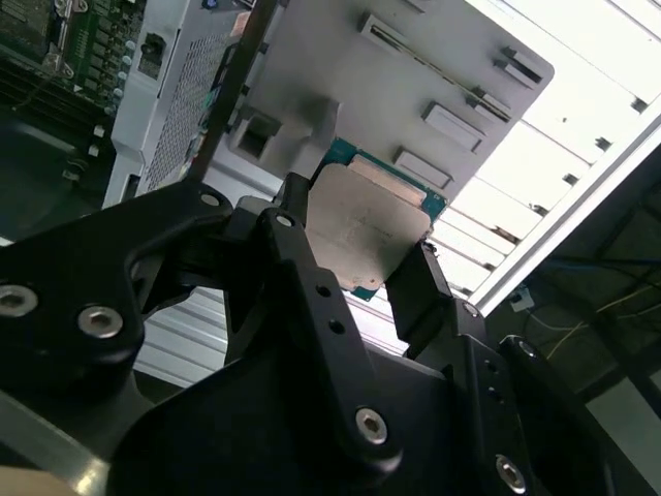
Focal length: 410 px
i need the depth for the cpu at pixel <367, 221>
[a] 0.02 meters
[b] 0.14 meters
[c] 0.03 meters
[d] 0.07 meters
[b] 0.14 meters
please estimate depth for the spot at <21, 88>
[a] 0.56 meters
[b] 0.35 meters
[b] 0.35 meters
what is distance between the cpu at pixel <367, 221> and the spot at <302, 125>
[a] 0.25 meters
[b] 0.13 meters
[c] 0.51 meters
[a] 0.25 meters
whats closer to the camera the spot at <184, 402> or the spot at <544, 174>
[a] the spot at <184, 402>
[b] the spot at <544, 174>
[a] the spot at <184, 402>
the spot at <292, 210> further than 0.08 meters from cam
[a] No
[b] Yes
[b] Yes
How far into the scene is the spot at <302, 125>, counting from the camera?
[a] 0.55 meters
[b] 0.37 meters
[b] 0.37 meters
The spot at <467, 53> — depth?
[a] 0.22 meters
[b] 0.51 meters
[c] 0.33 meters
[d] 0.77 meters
[c] 0.33 meters
